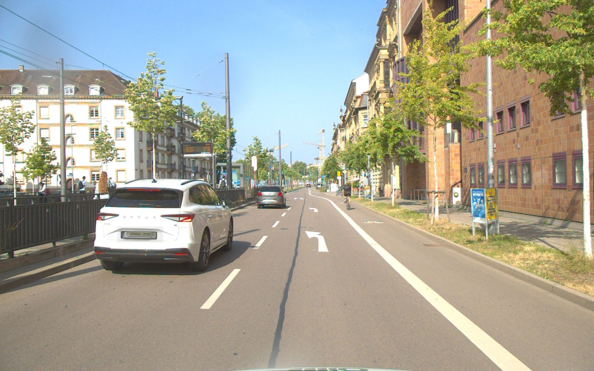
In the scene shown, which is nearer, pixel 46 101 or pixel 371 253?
pixel 371 253

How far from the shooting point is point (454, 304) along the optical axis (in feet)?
21.4

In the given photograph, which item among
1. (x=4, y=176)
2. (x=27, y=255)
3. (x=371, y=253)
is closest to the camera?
(x=27, y=255)

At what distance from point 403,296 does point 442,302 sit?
65 centimetres

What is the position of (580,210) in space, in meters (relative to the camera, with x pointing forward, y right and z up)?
(13.93, 7.78, -0.74)

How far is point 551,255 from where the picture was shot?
9812 mm

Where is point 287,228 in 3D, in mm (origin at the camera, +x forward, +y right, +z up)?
(17876, -504, -1552)

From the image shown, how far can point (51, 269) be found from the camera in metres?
8.46

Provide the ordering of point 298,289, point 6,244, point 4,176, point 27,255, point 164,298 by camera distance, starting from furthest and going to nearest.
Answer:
point 4,176 > point 27,255 > point 6,244 > point 298,289 > point 164,298

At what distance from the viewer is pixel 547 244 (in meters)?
11.1

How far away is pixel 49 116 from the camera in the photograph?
76.4m

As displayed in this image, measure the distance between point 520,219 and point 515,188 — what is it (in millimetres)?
1432

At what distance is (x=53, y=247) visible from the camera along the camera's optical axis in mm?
9733

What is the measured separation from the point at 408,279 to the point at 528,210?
35.8ft

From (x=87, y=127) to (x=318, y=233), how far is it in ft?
233

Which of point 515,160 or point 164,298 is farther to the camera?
point 515,160

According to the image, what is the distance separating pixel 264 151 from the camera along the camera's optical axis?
50.5 metres

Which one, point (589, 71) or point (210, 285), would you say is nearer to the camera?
point (210, 285)

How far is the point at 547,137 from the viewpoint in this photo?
51.8 ft

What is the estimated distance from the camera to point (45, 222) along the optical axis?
9.41m

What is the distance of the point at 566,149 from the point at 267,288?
11.2 meters

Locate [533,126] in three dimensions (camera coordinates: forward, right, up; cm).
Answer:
(1680, 779, 180)

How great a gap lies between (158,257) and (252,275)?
1866mm
